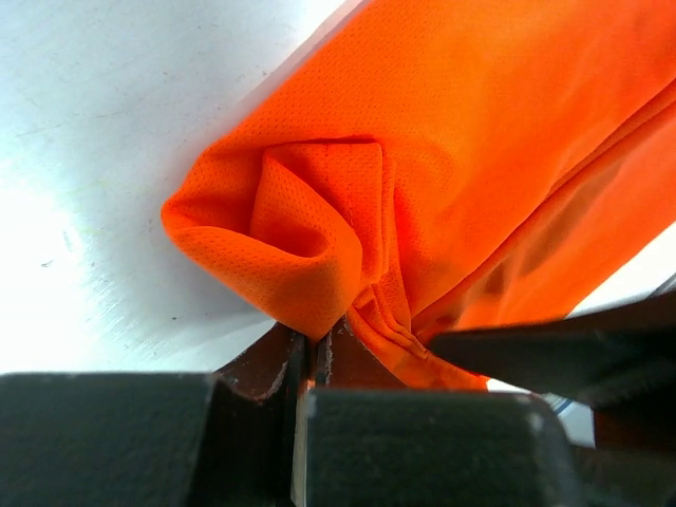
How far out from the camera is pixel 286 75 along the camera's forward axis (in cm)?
10.4

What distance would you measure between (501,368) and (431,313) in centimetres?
3.6

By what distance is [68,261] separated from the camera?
103 mm

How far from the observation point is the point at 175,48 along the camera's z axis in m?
0.090

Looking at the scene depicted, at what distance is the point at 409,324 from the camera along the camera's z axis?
6.66 inches

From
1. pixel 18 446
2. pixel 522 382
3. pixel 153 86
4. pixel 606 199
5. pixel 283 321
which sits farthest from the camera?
pixel 606 199

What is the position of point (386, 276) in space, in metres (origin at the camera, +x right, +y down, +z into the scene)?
(0.018, 0.007, 0.152)

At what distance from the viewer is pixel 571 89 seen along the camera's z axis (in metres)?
0.153

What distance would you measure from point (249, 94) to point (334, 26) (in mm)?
27

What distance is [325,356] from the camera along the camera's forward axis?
0.091 m

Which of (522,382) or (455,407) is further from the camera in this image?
(522,382)

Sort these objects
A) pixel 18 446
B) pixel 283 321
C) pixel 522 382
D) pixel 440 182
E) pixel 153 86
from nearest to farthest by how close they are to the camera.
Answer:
1. pixel 18 446
2. pixel 153 86
3. pixel 283 321
4. pixel 440 182
5. pixel 522 382

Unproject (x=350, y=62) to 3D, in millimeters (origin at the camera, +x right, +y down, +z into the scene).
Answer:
(4, -50, 107)

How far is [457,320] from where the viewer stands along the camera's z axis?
192 mm

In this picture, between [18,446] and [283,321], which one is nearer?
[18,446]

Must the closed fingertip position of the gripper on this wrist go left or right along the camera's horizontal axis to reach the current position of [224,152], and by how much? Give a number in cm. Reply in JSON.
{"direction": "left", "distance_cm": 2.3}

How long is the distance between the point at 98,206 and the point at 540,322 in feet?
0.492

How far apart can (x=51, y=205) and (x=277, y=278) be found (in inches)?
2.18

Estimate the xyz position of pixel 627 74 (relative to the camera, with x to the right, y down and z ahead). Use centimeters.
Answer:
(11.5, -7.2, 16.1)

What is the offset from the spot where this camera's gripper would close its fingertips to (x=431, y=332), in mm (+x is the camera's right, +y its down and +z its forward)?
(48, 16, 33)

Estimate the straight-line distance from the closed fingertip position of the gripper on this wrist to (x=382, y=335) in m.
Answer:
0.033

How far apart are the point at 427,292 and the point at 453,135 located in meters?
0.062

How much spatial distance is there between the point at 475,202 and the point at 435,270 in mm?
30

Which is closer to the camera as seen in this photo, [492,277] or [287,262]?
[287,262]

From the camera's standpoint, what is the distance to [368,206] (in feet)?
0.422

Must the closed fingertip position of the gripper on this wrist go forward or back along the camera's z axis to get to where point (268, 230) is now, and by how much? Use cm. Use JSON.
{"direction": "back", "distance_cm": 3.1}

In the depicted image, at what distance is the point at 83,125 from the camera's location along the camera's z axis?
89 mm
